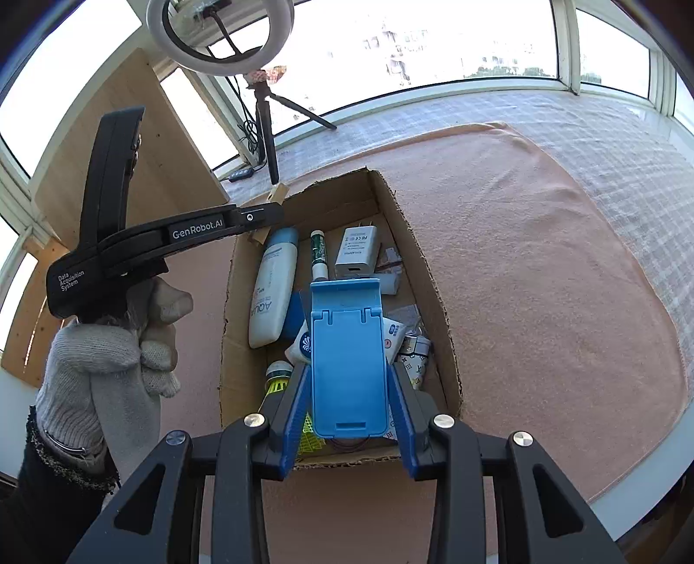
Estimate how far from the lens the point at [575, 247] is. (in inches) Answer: About 8.1 inches.
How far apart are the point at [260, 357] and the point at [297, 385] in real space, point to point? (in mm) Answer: About 170 millimeters apart.
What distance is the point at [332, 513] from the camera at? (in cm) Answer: It's about 17.2 centimeters away.
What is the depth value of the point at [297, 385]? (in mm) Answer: The point at [297, 385] sits about 96 millimeters away.
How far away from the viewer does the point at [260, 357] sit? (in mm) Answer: Roughly 250 millimeters.
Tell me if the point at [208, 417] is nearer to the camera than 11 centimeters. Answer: no
